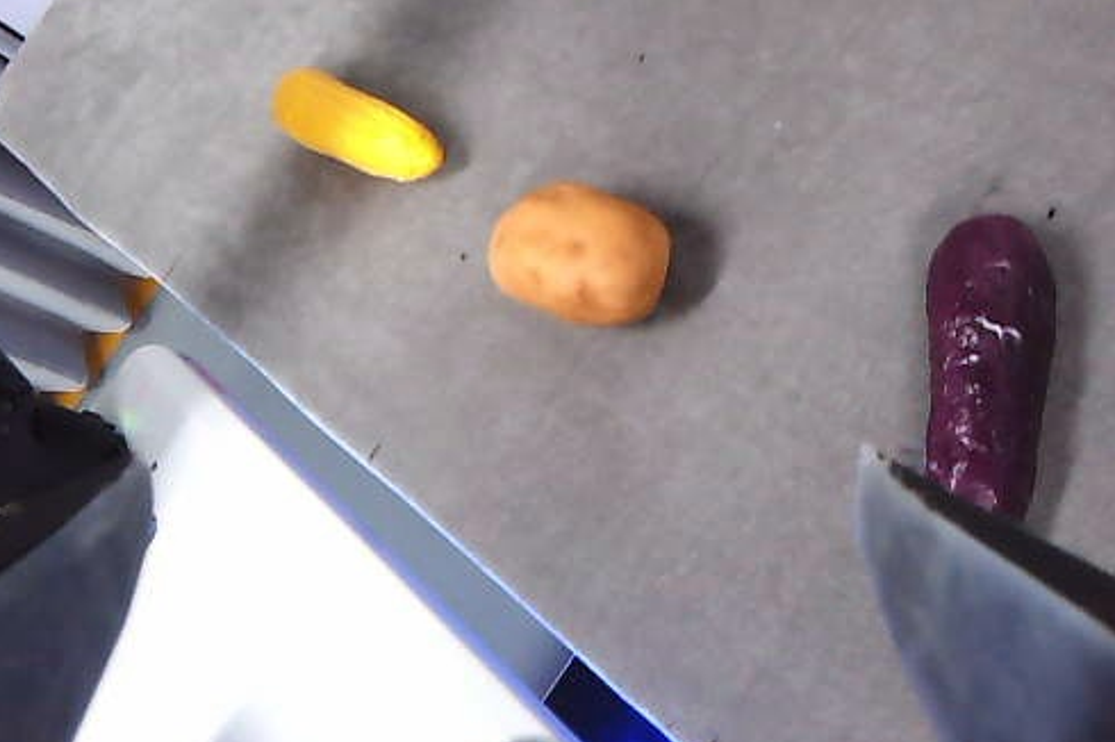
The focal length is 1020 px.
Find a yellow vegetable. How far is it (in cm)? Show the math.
Location: (351, 126)
Opposite edges: (341, 160), (374, 95)
Size in the image = sqrt((374 - 341)^2 + (160 - 95)^2) = 73 px
Real size: about 4.1 cm
Distance = focal length * real size / size in the image = 1020 * 4.1 / 73 = 57.3 cm
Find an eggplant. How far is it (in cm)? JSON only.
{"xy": [988, 278], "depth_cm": 37.5}
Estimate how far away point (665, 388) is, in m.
0.466
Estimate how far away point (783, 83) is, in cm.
49.4
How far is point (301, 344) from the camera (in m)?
0.585
